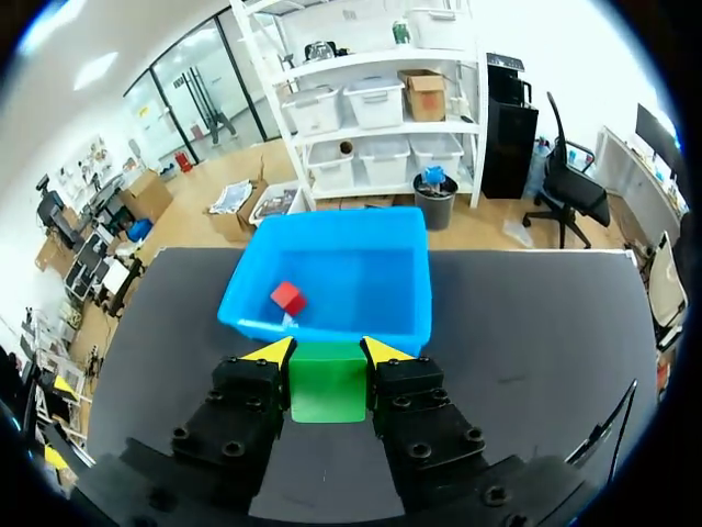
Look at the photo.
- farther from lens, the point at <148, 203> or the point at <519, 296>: the point at <148, 203>
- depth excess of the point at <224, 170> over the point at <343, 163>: 1.40 m
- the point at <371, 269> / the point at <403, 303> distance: 0.07 m
